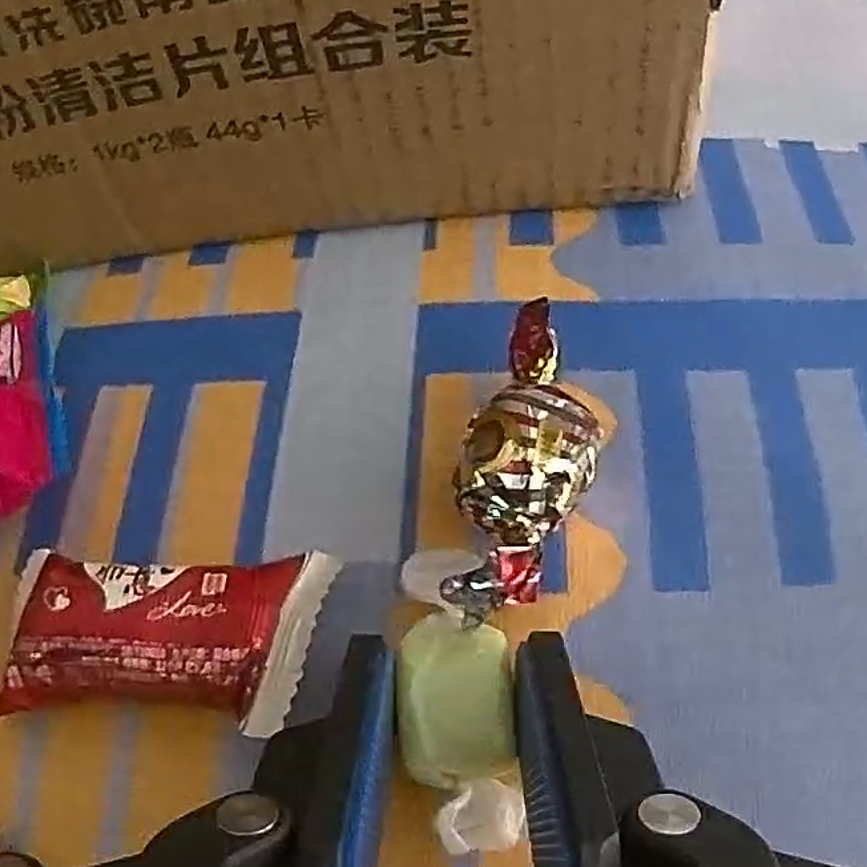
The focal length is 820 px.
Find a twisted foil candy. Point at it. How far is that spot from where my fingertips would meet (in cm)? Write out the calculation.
Where the fingertips would meet: pixel (460, 664), depth ≈ 12.9 cm
Twisted foil candy: pixel (525, 462), depth ≈ 12.7 cm
Forward = object depth - fingertip depth = 12.7 - 12.9 = -0.2 cm
Right of the fingertips ≈ 1.0 cm
Down from the fingertips ≈ -3.3 cm
Total distance = √(forward² + right² + down²) = √((-0.2)² + 1.0² + (-3.3)²) = 3.5 cm
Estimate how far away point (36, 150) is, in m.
0.152
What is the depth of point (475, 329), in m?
0.165
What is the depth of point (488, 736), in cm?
11.1
